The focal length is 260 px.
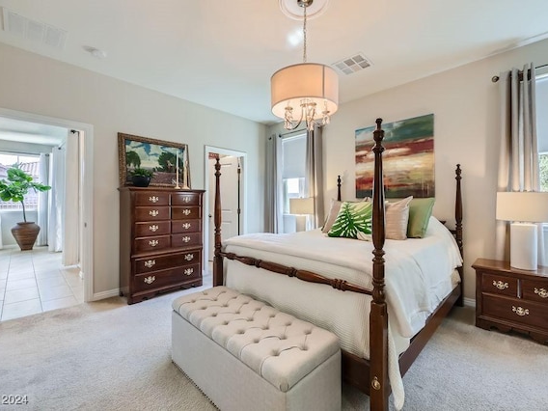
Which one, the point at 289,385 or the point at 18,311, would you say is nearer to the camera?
the point at 289,385

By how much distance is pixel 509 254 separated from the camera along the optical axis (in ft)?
8.50

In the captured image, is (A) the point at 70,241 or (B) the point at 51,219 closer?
(A) the point at 70,241

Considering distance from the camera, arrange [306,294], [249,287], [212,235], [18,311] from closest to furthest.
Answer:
[306,294]
[249,287]
[18,311]
[212,235]

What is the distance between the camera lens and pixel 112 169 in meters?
3.53

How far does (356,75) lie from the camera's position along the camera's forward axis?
331cm

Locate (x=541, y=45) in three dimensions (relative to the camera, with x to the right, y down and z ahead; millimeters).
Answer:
(2684, -1598, 2530)

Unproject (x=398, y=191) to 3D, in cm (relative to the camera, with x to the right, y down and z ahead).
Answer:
(171, -19, 350)

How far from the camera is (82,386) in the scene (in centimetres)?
180

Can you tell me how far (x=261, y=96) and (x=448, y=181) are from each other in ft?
9.38

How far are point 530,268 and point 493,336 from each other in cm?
69

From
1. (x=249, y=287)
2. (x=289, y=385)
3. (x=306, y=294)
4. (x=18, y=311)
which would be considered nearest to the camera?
(x=289, y=385)

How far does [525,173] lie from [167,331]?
3.85 meters

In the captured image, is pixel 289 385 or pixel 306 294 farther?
pixel 306 294

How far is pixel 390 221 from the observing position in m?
2.68

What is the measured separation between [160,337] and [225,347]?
4.22 feet

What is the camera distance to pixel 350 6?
2.14 meters

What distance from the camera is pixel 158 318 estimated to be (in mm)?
2829

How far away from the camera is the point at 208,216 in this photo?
5.02m

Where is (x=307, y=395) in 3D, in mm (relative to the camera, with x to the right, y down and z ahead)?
(164, 922, 1265)

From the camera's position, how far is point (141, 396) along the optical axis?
5.58 ft

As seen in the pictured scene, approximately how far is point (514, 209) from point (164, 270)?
3.89 m

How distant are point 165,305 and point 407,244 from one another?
278 cm
